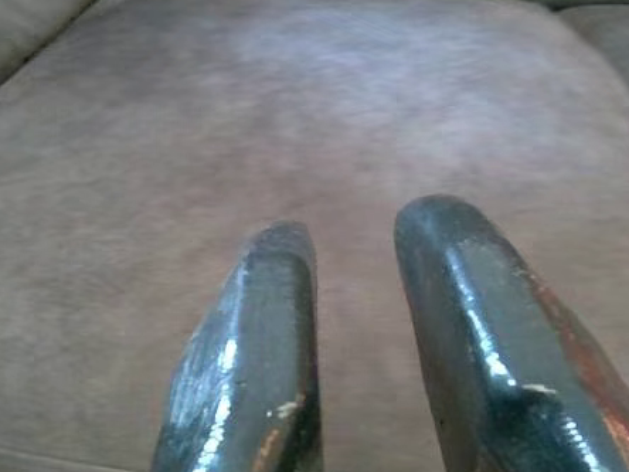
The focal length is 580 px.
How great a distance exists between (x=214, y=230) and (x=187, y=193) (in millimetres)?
30

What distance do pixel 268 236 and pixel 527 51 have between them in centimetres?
43.5

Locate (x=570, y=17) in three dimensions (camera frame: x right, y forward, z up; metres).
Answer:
(0.260, 0.591, 0.223)

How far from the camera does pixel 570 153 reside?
0.35m

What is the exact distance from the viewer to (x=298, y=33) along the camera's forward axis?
1.439 ft

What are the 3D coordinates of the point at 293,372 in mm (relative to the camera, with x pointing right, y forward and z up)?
(-2, 58, -14)

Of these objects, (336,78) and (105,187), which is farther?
(336,78)

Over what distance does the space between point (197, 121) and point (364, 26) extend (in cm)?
18.5

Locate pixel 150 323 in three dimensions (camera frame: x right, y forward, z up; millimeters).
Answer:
(-78, 267, -42)

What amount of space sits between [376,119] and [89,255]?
184 millimetres

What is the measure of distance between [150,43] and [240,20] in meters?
0.07

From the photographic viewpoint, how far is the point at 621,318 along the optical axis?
28.6cm

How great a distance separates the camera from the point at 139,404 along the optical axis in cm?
25.9

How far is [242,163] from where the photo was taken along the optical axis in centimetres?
32.0

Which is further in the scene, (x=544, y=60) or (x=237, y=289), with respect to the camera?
(x=544, y=60)

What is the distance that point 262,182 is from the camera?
0.31 meters

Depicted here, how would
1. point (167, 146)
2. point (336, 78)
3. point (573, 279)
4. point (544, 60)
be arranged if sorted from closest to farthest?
point (573, 279)
point (167, 146)
point (336, 78)
point (544, 60)

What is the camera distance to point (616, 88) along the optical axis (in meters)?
0.44

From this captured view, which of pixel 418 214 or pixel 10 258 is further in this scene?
pixel 10 258

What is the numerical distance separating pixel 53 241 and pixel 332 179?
15.0cm

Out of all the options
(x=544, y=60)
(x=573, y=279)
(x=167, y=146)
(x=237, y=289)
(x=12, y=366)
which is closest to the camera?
(x=237, y=289)

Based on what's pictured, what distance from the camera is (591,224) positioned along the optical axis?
0.31 meters

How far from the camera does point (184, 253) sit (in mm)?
284
